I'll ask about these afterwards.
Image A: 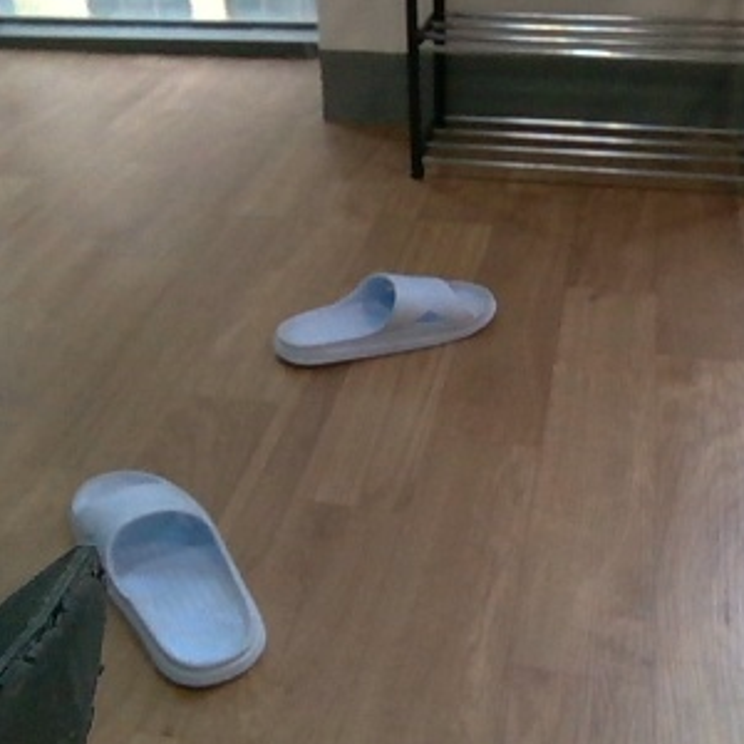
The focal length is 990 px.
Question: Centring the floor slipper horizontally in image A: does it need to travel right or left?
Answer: right

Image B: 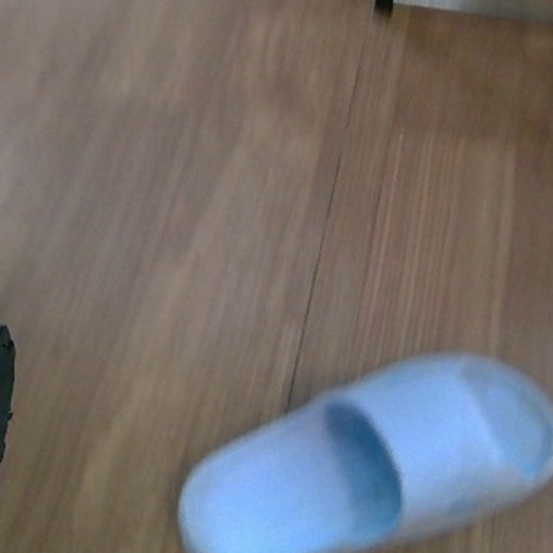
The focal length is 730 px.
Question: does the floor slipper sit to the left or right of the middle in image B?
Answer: right

